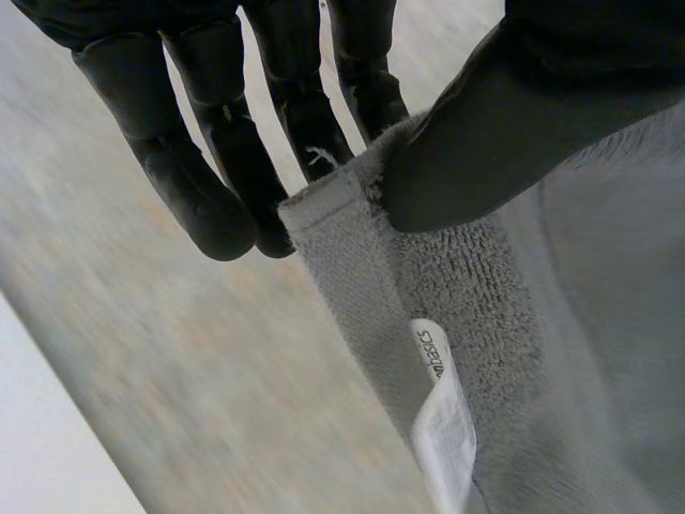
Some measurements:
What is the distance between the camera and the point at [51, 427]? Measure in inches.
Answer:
19 inches
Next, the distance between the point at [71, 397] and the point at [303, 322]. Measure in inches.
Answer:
12 inches
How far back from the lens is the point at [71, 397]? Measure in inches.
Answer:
21 inches
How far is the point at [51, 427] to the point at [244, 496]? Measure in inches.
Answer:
10 inches
